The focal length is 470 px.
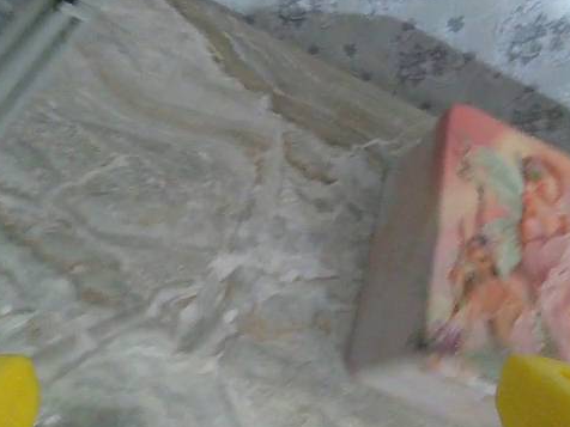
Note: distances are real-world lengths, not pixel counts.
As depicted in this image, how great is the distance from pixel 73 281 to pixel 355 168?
220mm

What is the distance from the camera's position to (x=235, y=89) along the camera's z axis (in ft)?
1.199

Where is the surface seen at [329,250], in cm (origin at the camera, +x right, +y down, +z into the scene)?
(3.1, 2.6, 33.3)

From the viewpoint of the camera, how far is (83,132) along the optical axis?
0.306 metres

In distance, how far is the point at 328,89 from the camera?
0.400 m

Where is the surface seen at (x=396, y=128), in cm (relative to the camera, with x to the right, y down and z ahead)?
(9.6, -7.3, 40.7)

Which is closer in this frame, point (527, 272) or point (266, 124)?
point (527, 272)

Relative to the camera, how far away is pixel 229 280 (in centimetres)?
29.9

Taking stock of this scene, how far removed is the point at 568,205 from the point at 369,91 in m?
0.183

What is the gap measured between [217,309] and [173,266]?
0.126 ft

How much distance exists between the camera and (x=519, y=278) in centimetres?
26.6

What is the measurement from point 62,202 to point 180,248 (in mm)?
77

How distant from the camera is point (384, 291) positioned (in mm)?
288

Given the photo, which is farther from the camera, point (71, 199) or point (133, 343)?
point (71, 199)

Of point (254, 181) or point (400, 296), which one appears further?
point (254, 181)

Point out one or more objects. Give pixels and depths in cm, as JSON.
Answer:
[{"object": "pink box", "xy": [523, 264], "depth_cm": 27.1}]

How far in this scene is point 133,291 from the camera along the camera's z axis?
0.275 meters

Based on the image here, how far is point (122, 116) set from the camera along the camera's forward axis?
32.1 cm
